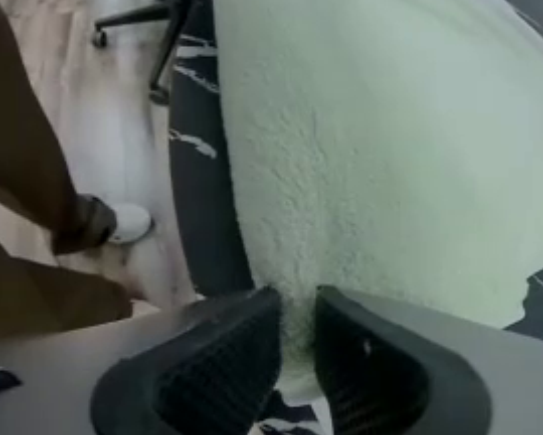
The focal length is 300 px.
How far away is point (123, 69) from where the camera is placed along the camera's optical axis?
0.951 m

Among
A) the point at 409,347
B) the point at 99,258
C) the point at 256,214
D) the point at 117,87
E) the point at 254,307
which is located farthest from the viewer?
the point at 117,87

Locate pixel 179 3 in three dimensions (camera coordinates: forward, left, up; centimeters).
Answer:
(66.1, 25.9, 55.4)

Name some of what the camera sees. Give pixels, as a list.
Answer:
- towel [405, 113]

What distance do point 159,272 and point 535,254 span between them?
2.607ft

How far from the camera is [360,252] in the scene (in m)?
0.123

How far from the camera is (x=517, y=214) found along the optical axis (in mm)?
147

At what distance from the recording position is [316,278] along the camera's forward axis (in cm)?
11.8

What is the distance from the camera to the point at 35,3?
3.196 ft

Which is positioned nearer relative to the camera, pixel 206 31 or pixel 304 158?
pixel 304 158

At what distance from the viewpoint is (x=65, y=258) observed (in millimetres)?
758

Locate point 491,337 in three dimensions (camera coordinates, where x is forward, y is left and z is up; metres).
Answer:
(0.071, -0.057, -0.035)

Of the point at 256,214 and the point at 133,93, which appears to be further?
the point at 133,93

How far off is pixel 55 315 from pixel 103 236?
363 mm

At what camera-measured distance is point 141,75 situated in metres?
0.954

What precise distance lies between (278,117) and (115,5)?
4.674ft

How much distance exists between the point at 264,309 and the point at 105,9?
1.467 meters

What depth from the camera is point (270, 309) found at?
107mm
